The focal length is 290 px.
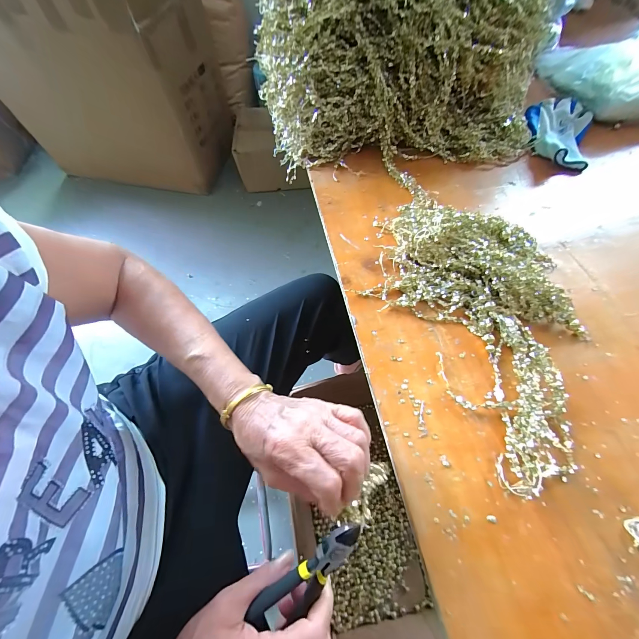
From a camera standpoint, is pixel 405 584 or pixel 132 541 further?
pixel 405 584

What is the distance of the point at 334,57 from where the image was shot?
1.363 feet

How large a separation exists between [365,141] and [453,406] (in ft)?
1.418

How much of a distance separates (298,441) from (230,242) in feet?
3.827

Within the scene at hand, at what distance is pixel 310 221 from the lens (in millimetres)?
1170

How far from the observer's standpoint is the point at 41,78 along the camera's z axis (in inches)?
36.52

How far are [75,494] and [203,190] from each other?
4.173 feet

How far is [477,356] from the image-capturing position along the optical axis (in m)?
0.325

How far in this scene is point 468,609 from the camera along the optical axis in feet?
0.743

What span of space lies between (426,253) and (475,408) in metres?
0.186

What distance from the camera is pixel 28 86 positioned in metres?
0.964

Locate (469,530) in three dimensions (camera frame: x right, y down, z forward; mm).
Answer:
(129, 181, 252)

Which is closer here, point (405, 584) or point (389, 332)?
point (389, 332)

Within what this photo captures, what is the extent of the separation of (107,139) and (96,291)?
120.1cm

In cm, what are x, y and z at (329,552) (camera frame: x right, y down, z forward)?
(0.7, 17.2, 21.6)

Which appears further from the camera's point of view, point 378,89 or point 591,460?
point 378,89

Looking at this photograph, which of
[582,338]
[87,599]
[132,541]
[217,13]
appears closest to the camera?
[87,599]

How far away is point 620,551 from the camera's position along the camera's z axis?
24.2cm

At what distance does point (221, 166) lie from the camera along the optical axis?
50.80 inches

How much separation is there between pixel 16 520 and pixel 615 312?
1.899 feet

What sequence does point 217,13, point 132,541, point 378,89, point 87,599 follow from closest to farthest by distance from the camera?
1. point 87,599
2. point 132,541
3. point 378,89
4. point 217,13

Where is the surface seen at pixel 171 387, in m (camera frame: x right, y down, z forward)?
(-0.191, 0.087, 0.380)

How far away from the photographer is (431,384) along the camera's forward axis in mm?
314
